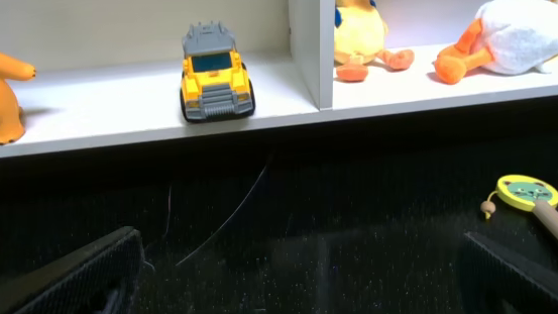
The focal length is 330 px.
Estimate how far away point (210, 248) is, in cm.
29.5
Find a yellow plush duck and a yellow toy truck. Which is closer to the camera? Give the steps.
Yellow plush duck: at (360, 25), depth: about 34.6 cm
Yellow toy truck: at (217, 91), depth: about 26.6 cm
Compare the depths: 26.6 < 34.6
Answer: yellow toy truck
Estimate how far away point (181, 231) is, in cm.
31.4
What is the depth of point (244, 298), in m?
0.25
